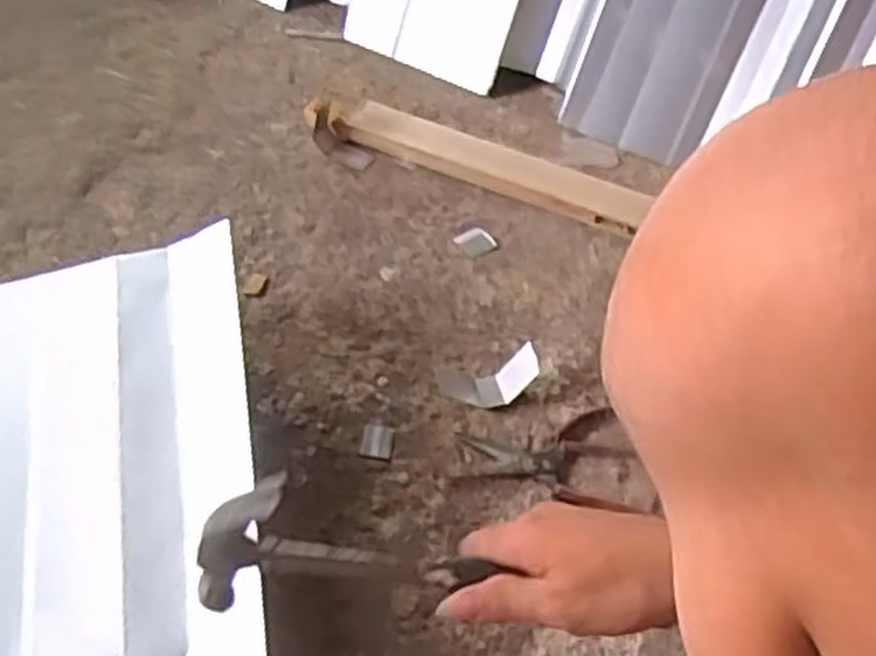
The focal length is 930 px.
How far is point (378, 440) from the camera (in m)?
0.70
